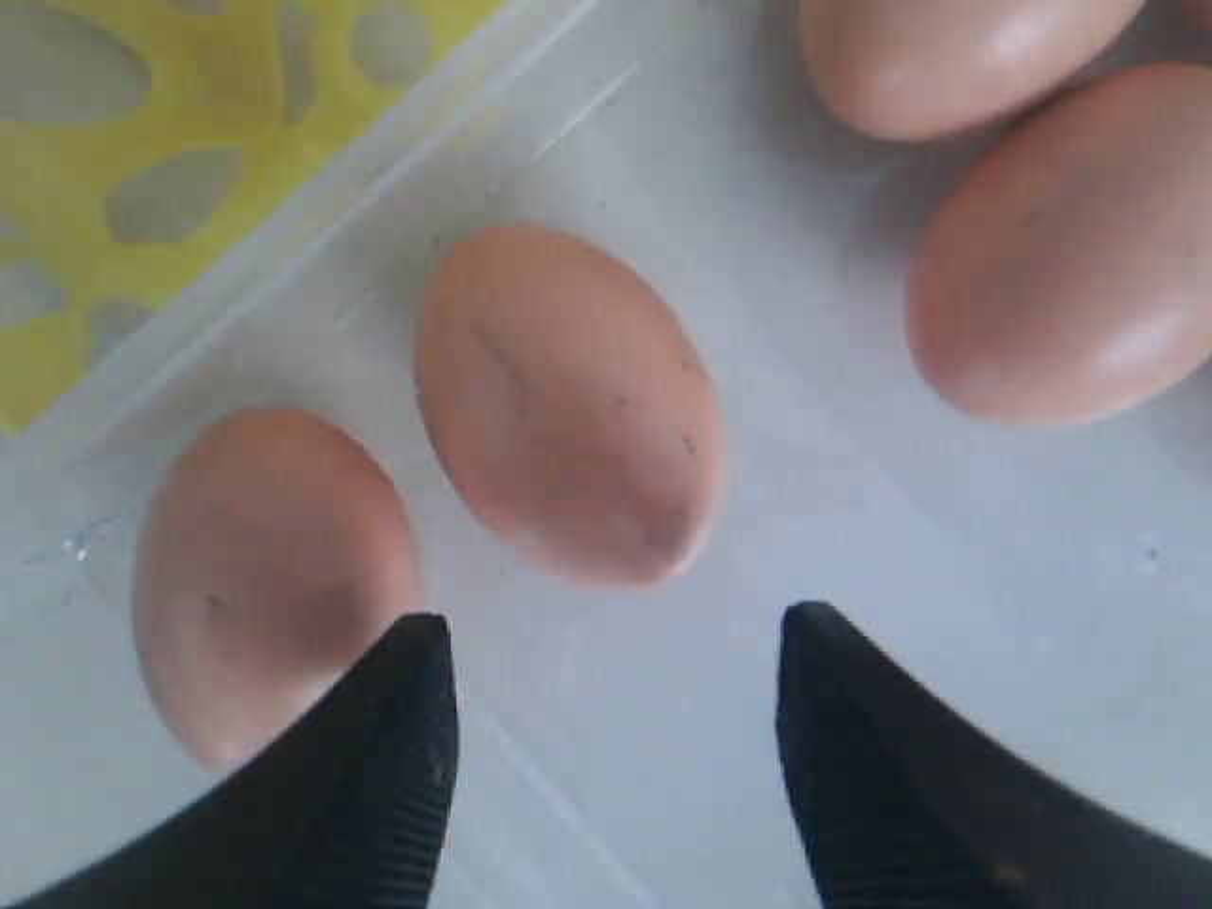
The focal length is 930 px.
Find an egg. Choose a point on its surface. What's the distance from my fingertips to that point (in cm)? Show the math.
Where the fingertips would meet: pixel (614, 678), depth ~ 12.0 cm
Egg: pixel (565, 427), depth ~ 12.8 cm
Ahead = object depth - fingertip depth = 12.8 - 12.0 = 0.8 cm
Right of the fingertips ~ -0.7 cm
Down from the fingertips ~ -3.2 cm
Distance = sqrt(ahead**2 + right**2 + down**2) = sqrt(0.8**2 + (-0.7)**2 + (-3.2)**2) = 3.4 cm
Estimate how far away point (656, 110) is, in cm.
16.1
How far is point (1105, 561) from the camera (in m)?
0.177
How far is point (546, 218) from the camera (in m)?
0.163
